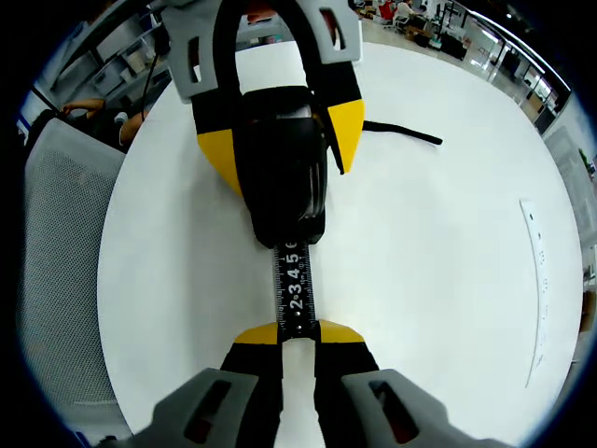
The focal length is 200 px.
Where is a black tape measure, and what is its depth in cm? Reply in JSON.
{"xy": [297, 322], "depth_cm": 11.1}
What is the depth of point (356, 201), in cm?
15.1
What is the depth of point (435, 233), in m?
0.14
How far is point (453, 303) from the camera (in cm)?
11.6
